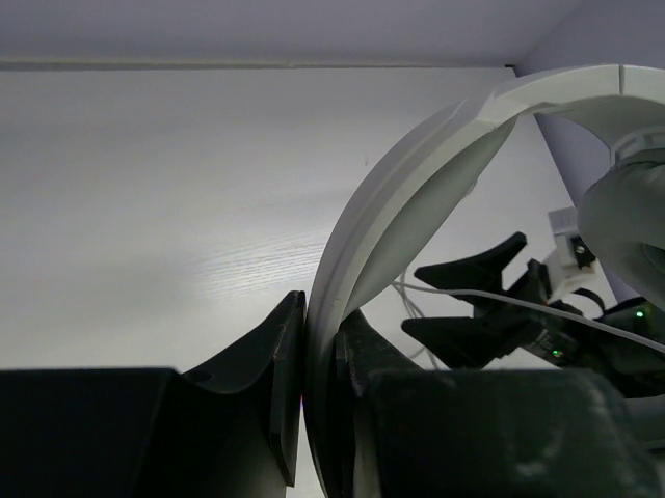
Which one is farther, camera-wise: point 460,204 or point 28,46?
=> point 460,204
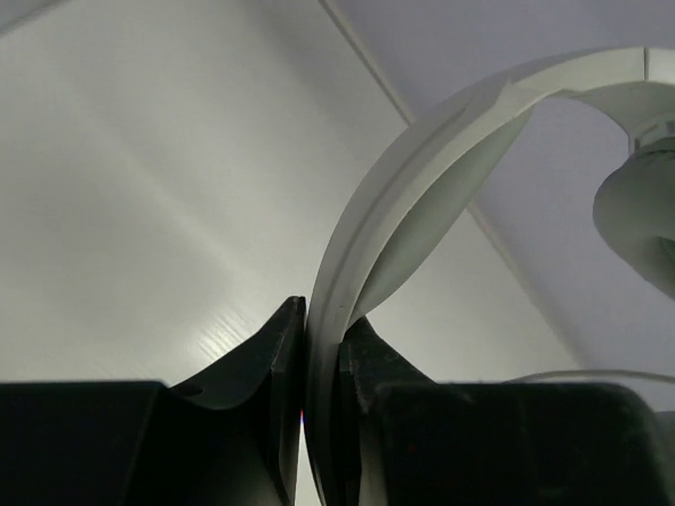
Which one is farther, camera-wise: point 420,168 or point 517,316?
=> point 517,316
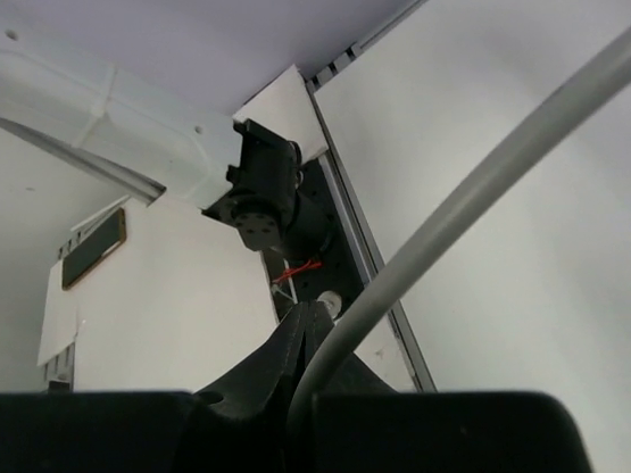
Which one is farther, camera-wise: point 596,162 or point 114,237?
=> point 114,237
